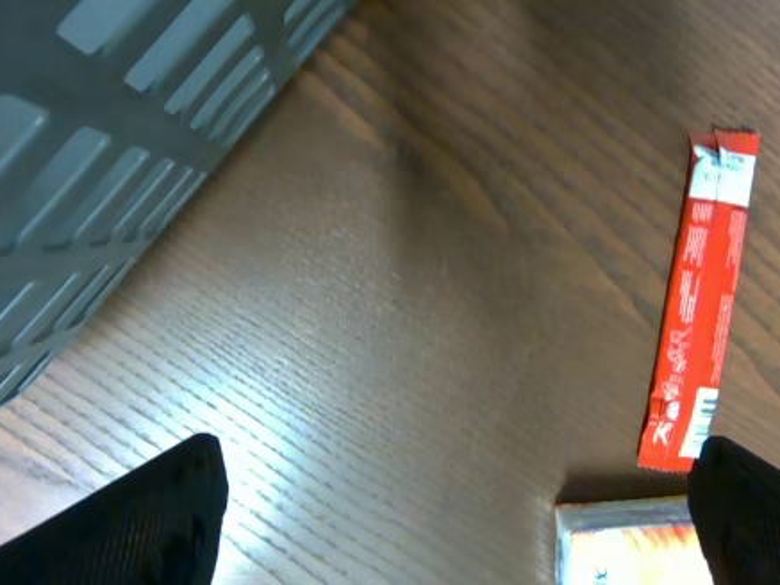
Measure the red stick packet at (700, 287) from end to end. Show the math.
Real size ≈ 15.6 cm
Edges: (671, 469), (726, 131)
Apparent size = √((726 − 671)² + (469 − 131)²) = 342 px
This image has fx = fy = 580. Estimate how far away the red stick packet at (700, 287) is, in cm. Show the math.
Depth = focal length × real size ÷ apparent size = 580 × 15.6 ÷ 342 = 26.5 cm
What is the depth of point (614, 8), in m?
0.26
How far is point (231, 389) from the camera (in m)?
0.24
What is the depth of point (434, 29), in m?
0.25
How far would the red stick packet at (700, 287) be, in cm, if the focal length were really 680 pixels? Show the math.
Depth = focal length × real size ÷ apparent size = 680 × 15.6 ÷ 342 = 31.0 cm
